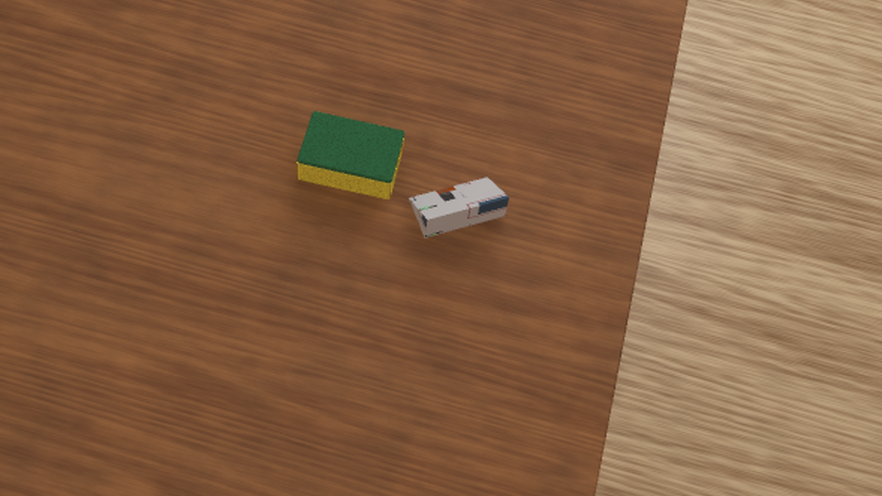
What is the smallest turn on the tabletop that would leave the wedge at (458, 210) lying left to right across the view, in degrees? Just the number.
20
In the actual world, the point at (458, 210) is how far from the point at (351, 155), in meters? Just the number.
0.119
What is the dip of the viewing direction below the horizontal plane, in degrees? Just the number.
61
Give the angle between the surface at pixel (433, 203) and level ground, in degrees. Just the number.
37
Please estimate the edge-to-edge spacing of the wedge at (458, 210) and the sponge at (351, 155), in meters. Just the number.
0.018
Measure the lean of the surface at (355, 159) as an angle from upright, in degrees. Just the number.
90
